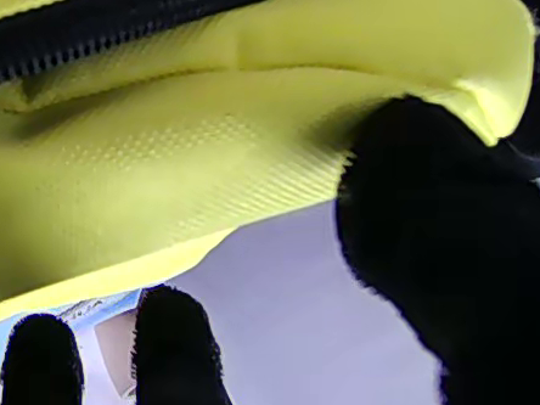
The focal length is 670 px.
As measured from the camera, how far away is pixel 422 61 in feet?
0.39

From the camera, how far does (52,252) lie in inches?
3.83

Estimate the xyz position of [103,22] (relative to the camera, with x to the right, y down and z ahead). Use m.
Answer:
(-0.022, -0.024, 0.087)

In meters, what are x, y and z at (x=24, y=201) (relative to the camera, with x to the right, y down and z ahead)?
(-0.034, 0.000, 0.090)

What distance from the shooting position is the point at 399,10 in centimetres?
11.9

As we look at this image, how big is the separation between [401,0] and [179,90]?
4.6 cm

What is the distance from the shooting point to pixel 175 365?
0.349ft

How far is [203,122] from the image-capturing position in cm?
9.5

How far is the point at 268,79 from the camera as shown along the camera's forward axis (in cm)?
10.0

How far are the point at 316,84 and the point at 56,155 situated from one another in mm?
39

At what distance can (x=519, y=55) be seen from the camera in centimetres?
13.9

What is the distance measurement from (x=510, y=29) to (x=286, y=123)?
0.06 metres

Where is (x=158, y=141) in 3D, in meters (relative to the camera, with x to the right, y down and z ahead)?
(-0.015, -0.008, 0.093)

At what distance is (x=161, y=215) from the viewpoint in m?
0.10

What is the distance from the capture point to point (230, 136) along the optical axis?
0.10m

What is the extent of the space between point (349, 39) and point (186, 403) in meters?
0.06
